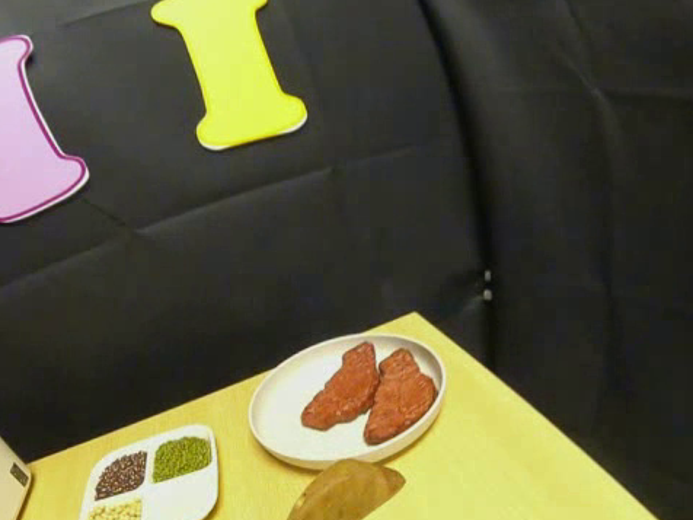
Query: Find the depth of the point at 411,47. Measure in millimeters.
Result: 741 millimeters
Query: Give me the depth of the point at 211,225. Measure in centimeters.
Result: 64.9 centimeters
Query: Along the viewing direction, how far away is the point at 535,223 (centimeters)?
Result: 76.3 centimeters
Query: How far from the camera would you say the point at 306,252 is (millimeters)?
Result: 720 millimeters
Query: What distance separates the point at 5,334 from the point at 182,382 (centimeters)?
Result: 28.7 centimeters
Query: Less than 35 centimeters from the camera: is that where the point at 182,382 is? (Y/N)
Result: N
